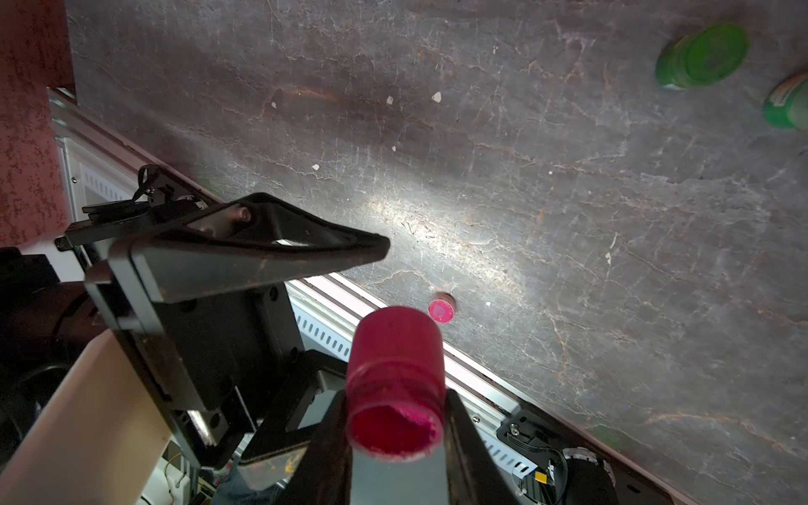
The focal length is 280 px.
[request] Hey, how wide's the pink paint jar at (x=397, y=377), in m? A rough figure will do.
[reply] 0.03
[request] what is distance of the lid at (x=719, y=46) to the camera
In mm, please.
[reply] 178
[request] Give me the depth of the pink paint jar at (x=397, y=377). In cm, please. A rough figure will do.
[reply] 8
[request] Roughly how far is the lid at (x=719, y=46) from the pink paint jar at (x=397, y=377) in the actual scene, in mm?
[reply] 272
